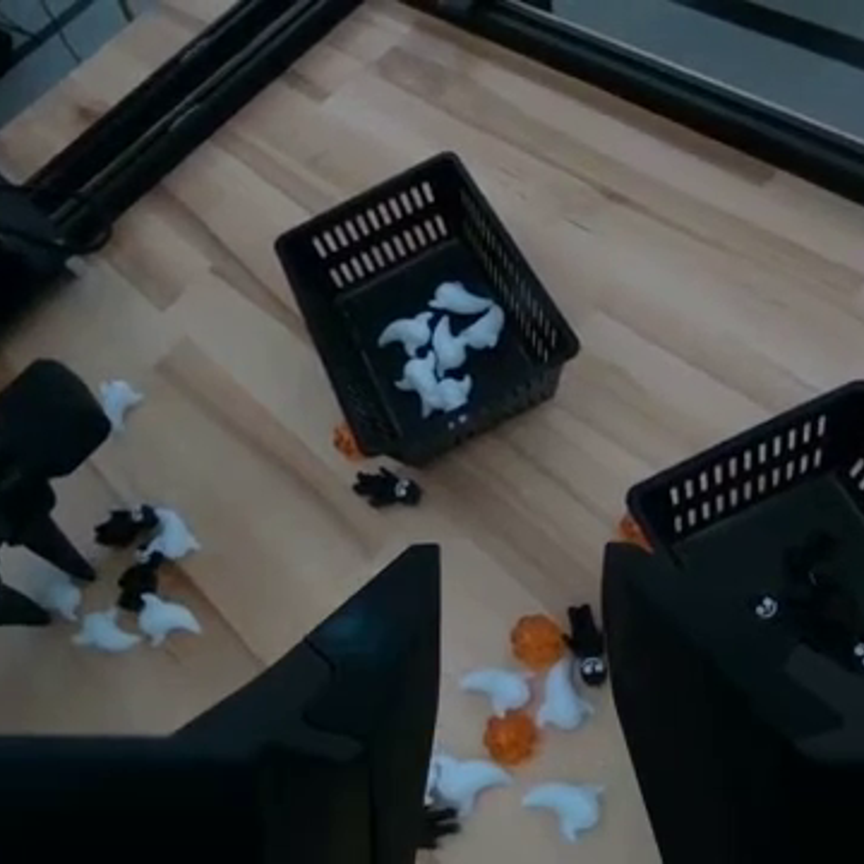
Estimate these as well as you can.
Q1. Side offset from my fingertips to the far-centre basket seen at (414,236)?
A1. 30 mm left

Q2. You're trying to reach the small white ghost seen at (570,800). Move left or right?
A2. Right

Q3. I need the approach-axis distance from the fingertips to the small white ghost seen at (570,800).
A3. 151 mm

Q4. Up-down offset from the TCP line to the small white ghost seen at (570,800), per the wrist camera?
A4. 196 mm down

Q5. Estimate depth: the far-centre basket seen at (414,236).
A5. 464 mm

